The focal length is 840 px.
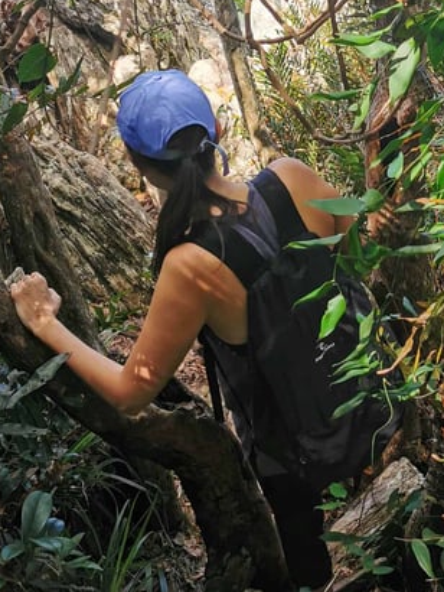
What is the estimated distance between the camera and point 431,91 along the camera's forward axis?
8.19ft

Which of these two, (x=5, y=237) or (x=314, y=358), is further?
(x=5, y=237)

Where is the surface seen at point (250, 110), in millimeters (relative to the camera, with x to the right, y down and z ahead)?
(181, -1200, 5387)

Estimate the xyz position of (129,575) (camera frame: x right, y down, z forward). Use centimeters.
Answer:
(-29, 85, 260)

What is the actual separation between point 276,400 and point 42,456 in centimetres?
68

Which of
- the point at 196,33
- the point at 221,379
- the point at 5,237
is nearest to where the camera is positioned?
the point at 221,379

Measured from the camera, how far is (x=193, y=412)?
8.27ft

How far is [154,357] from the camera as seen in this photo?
2224 mm

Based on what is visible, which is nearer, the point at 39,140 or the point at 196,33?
the point at 39,140

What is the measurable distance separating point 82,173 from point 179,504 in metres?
2.37

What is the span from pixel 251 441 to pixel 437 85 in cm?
119

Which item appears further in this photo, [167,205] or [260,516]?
[260,516]

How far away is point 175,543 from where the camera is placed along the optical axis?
3.03 m

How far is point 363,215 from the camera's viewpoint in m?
1.48

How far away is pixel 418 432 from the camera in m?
3.16

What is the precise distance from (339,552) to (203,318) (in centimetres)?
137

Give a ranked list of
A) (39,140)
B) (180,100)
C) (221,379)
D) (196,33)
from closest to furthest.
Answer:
1. (180,100)
2. (221,379)
3. (39,140)
4. (196,33)

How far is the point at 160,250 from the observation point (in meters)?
2.24

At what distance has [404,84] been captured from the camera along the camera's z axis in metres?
1.13

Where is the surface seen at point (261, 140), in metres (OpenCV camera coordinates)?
(0.25, -0.97, 5.19)

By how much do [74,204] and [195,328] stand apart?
2605 millimetres

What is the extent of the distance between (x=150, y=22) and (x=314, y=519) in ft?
19.7

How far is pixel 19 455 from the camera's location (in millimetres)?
2328
